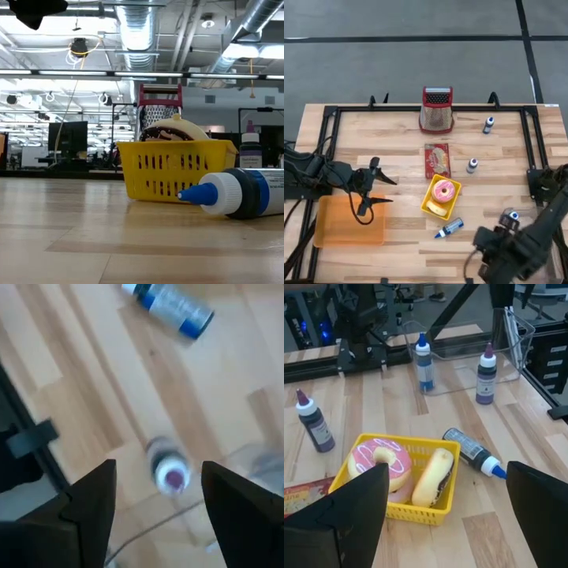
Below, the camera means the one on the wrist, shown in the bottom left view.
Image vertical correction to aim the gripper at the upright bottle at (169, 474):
down
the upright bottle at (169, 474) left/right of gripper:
right
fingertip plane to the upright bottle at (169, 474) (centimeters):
9
